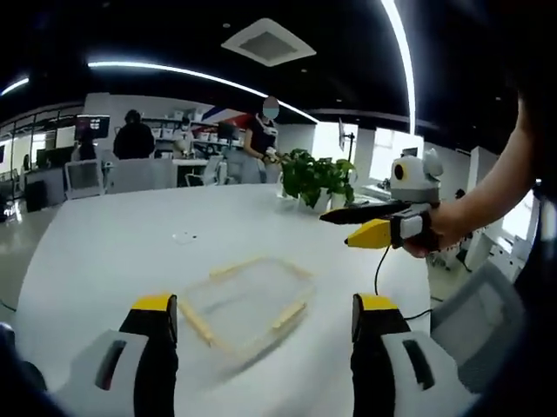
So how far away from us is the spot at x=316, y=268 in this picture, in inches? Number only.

15.9

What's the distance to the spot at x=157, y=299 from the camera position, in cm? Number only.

8.2

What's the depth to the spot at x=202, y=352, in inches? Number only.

6.5

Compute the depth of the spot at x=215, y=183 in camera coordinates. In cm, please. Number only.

304.2

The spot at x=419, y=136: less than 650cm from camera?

Yes.

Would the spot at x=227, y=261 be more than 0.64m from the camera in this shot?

No.

